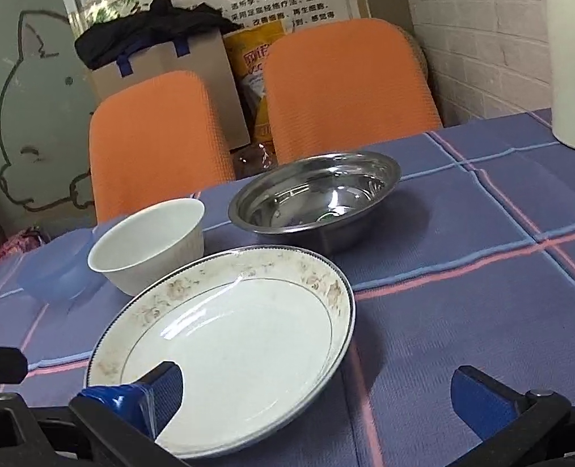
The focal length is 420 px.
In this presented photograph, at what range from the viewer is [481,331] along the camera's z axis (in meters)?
0.21

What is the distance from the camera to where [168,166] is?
2.990 ft

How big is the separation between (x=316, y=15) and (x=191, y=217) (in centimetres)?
110.4

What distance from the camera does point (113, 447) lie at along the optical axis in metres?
0.07

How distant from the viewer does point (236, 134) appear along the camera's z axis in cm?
118.8

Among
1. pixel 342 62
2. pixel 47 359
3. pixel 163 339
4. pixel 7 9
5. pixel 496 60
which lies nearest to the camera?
pixel 163 339

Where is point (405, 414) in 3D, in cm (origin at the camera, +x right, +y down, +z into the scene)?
(5.6, 8.7, 18.6)

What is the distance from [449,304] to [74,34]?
4.846ft

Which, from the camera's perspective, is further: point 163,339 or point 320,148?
point 320,148

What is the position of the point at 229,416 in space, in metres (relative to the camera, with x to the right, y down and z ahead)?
(-0.032, 0.098, 0.212)

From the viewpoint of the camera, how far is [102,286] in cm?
39.3

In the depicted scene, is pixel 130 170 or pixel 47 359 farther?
pixel 130 170

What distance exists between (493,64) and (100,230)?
0.81 m

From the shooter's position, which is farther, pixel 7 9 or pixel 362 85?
pixel 7 9

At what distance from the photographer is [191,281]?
311mm

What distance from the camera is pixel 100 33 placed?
1.09 metres

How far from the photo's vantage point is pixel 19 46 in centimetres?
123.5

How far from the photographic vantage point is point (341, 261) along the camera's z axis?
1.033 ft

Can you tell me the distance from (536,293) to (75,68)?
5.083ft

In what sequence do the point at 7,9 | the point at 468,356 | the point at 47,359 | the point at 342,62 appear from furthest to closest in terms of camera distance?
the point at 7,9 → the point at 342,62 → the point at 47,359 → the point at 468,356

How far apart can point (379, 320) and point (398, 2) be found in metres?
1.28

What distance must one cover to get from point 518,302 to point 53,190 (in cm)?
170.2

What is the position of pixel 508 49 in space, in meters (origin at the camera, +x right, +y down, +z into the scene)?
(0.417, -0.365, 0.682)
